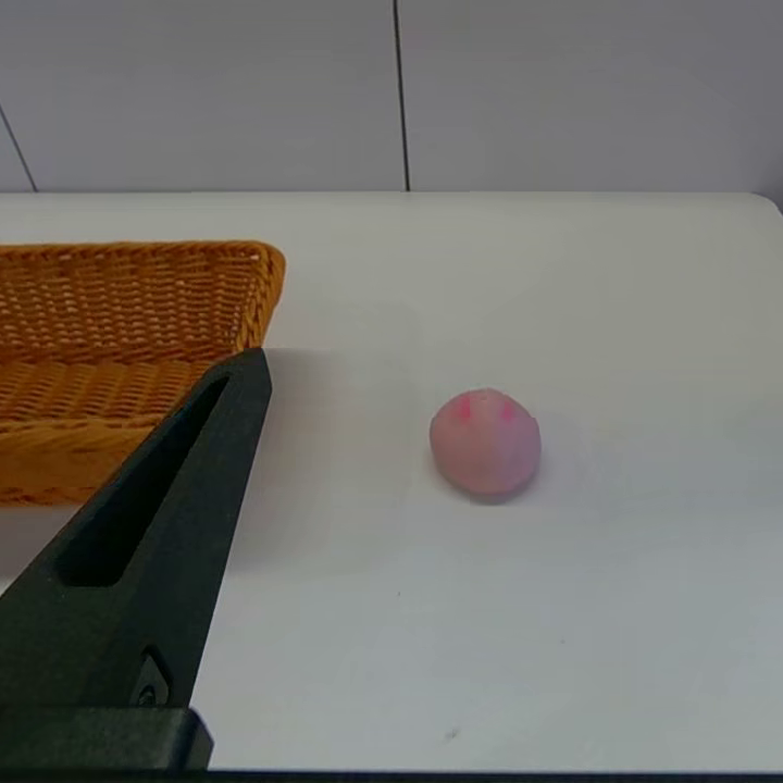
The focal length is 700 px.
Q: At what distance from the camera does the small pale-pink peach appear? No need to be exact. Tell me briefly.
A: Measured from the camera, the small pale-pink peach is 36 cm away.
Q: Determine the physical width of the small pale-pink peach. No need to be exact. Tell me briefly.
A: Measured across, the small pale-pink peach comes to 6 cm.
